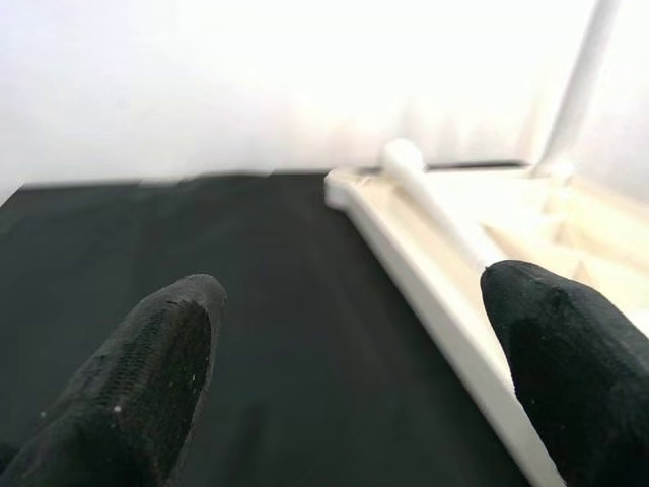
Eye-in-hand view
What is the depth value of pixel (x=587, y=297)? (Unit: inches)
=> 2.8
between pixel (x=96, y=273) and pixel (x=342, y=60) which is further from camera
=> pixel (x=342, y=60)
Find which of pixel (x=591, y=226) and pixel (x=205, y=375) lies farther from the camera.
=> pixel (x=591, y=226)
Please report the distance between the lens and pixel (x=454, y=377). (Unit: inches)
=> 11.7
